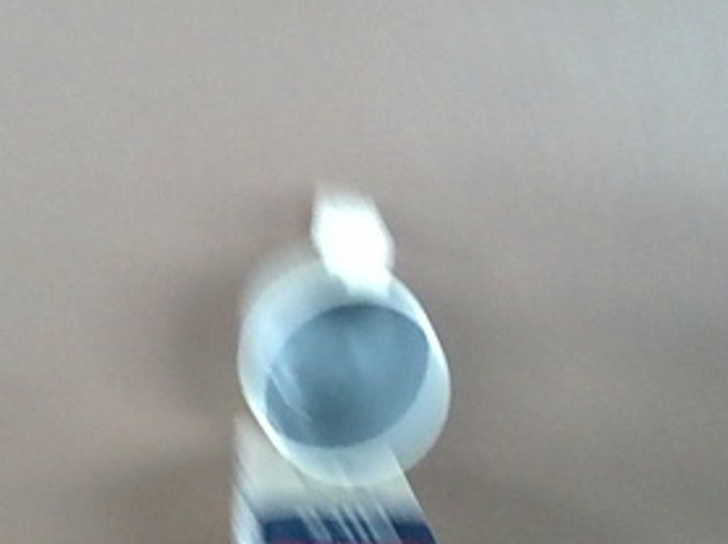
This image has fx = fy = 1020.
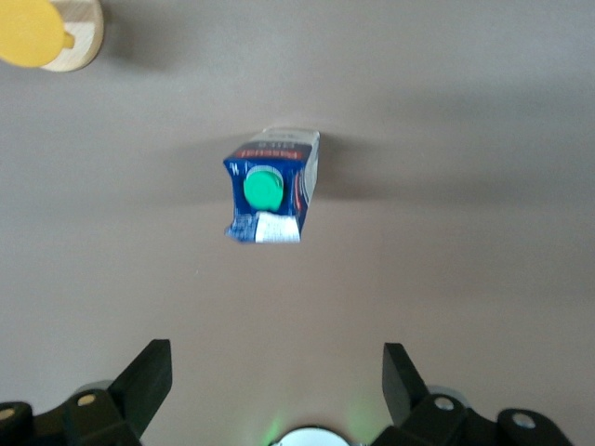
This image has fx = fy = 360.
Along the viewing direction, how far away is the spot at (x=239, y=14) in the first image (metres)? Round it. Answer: 0.48 m
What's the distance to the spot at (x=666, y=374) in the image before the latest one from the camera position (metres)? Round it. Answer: 0.55 m
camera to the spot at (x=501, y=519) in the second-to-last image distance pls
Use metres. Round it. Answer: 0.55 m
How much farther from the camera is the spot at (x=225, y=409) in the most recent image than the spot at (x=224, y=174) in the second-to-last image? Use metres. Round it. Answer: 0.18 m
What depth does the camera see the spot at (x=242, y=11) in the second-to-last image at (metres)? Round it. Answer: 0.48 m
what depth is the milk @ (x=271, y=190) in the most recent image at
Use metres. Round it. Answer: 0.29 m
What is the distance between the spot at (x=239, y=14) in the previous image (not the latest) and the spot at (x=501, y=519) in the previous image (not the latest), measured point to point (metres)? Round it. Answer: 0.29 m
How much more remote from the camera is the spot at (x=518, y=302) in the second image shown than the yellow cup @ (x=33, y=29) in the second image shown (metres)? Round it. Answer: 0.21 m
